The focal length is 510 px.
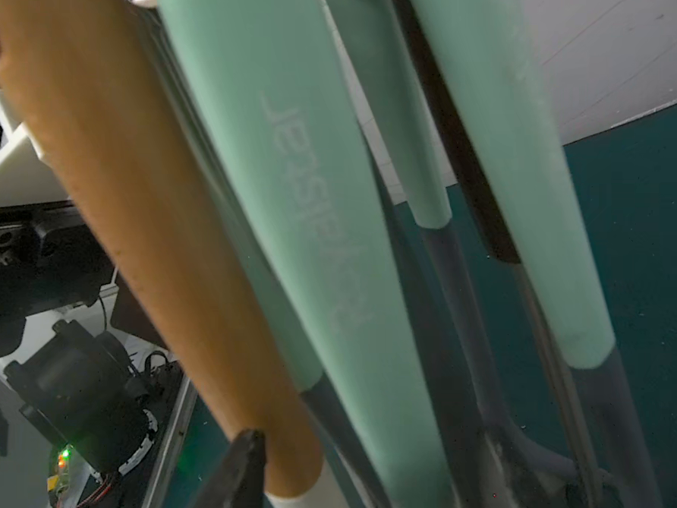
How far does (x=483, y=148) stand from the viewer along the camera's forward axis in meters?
0.077

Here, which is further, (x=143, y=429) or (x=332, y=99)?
(x=143, y=429)

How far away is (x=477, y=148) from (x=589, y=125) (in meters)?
0.696

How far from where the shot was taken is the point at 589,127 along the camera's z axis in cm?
67.5

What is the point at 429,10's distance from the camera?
0.221 feet

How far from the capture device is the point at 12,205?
0.255m

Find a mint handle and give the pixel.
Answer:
[308,210]

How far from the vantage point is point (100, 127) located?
7.0 centimetres

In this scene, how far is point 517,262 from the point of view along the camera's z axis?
92 mm

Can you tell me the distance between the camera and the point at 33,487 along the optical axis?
0.596 meters

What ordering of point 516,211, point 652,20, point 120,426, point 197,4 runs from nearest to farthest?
point 197,4 < point 516,211 < point 120,426 < point 652,20

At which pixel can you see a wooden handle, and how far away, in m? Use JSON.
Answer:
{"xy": [103, 162], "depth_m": 0.072}

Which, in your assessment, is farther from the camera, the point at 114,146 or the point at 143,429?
the point at 143,429

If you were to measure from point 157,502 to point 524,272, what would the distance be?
51.9cm

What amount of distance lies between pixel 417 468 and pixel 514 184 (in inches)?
1.83

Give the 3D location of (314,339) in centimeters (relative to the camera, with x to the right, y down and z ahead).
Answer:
(-0.3, 1.1, 7.8)

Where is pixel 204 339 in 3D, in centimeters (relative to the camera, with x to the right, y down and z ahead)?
(-2.3, 1.3, 9.2)

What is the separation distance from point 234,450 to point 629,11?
27.63 inches

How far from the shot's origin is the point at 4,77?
0.211 feet
